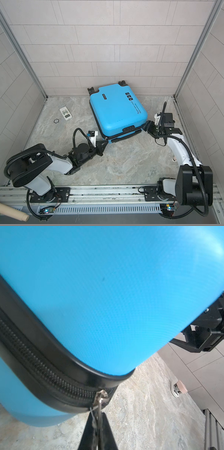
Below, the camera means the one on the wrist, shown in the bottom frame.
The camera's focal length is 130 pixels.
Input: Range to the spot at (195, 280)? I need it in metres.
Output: About 0.054 metres
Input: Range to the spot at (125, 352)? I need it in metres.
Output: About 0.070 metres
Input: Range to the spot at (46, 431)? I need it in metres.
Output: About 0.140 metres
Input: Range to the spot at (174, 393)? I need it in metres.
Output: About 0.445 metres
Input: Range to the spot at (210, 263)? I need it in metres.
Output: About 0.053 metres
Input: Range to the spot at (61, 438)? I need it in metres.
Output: About 0.146 metres
